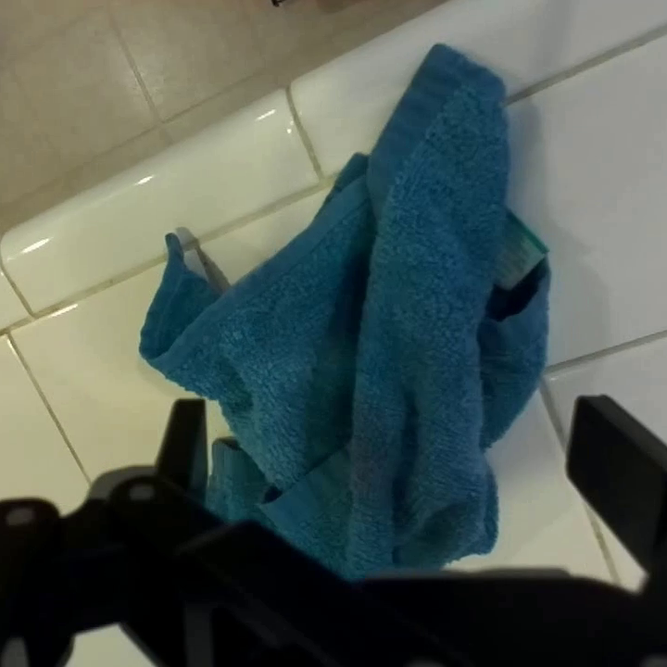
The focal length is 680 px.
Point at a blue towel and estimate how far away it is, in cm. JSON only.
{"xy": [409, 325], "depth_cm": 23.8}
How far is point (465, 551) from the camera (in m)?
0.271
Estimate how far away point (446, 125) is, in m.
0.244
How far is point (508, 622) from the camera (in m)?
0.087
